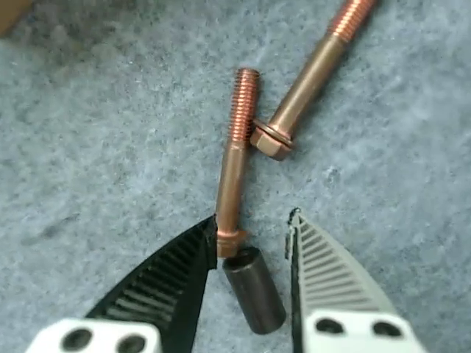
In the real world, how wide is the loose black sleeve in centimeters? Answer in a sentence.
Edge to edge, the loose black sleeve spans 1.7 cm.

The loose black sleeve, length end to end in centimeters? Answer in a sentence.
The object referred to as the loose black sleeve is roughly 3.6 cm long.

